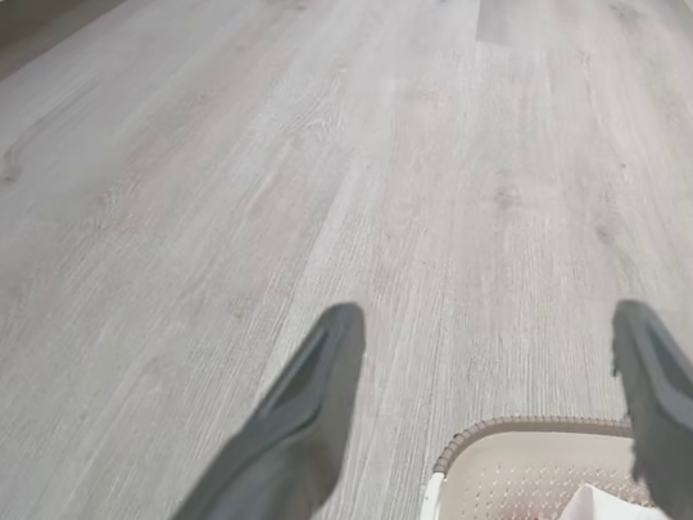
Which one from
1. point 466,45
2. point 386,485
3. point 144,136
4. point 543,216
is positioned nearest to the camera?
point 386,485

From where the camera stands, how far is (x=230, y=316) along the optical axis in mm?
814

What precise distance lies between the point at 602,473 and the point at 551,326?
300mm

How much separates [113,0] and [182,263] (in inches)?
38.51

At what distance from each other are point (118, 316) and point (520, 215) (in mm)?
577

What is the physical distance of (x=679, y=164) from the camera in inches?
44.79

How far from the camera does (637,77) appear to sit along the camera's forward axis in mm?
1472

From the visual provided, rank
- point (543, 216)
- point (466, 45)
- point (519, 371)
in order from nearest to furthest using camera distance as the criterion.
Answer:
1. point (519, 371)
2. point (543, 216)
3. point (466, 45)

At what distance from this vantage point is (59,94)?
1.222 m

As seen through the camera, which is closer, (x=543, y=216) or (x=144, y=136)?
(x=543, y=216)

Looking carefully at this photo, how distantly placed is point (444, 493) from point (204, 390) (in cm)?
33.9

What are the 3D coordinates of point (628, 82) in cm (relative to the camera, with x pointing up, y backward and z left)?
(44.6, -144.2, -68.7)

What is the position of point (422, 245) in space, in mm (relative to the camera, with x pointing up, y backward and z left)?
(21, -922, -110)

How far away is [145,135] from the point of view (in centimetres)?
112.6

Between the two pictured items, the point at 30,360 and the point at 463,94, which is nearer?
the point at 30,360

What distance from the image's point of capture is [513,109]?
1.282 meters

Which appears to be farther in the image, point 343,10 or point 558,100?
point 343,10

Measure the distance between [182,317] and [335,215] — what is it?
0.892 feet

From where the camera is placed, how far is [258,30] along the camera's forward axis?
1.508m

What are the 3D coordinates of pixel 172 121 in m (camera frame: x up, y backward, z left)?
(0.239, -1.164, 0.289)

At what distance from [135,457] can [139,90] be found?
2.560ft

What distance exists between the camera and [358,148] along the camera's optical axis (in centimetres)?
112.3

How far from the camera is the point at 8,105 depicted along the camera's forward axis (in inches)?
46.70
